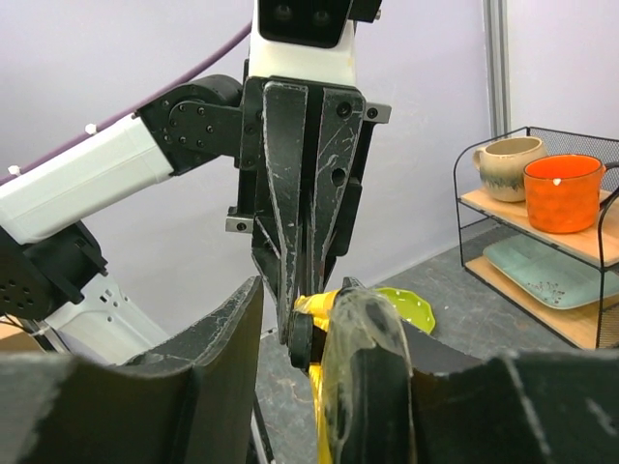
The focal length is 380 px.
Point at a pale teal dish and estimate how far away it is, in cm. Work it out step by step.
Pixel: (562, 282)
Endpoints: (487, 247), (598, 300)
Size in the image = sqrt((598 - 487)^2 + (300 - 247)^2) = 123 px
Real size ≈ 20.7 cm
Depth = focal length * real size / size in the image = 380 * 20.7 / 123 = 64.0 cm
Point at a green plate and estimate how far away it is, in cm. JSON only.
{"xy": [413, 308], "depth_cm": 69.9}
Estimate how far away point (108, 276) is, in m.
0.416
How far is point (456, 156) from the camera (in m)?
0.859
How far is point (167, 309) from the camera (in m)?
0.757
